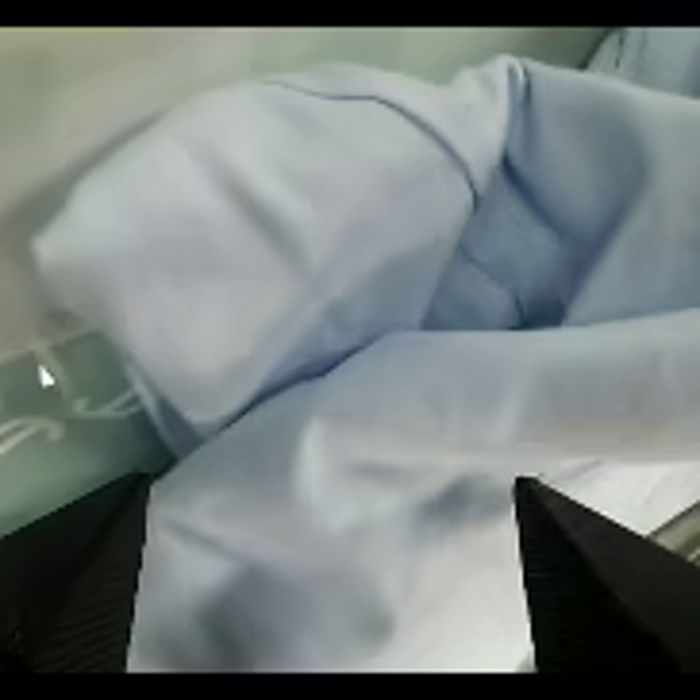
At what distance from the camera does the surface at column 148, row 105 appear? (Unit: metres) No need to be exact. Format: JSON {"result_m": 0.16}
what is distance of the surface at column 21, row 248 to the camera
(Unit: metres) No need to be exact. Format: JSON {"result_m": 0.16}
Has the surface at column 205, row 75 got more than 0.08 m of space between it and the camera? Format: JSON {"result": true}
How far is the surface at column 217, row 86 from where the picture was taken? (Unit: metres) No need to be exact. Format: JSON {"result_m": 0.17}
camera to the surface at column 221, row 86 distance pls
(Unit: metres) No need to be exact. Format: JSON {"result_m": 0.17}
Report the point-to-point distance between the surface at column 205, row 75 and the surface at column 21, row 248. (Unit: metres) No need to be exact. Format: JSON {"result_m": 0.05}
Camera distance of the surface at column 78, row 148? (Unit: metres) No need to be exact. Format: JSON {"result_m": 0.16}
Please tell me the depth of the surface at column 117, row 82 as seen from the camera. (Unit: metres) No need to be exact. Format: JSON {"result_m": 0.16}
